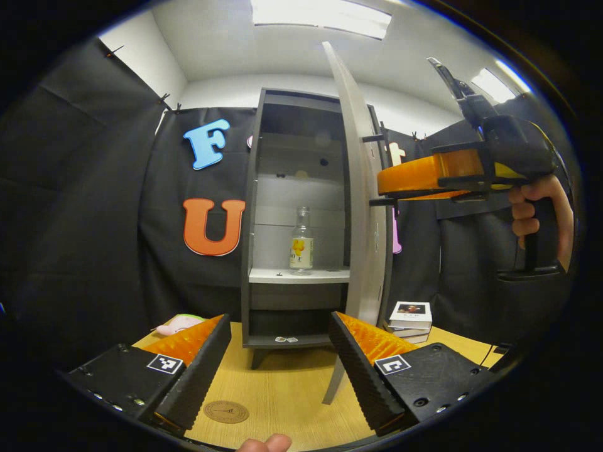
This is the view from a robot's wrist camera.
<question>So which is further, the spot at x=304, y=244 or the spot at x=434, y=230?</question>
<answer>spot at x=434, y=230</answer>
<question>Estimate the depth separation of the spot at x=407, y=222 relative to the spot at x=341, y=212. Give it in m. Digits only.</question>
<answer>0.235</answer>
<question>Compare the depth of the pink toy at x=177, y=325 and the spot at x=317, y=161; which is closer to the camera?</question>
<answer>pink toy at x=177, y=325</answer>
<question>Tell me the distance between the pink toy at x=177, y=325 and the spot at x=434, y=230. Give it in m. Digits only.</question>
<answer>1.325</answer>
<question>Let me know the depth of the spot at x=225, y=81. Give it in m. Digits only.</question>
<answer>1.330</answer>
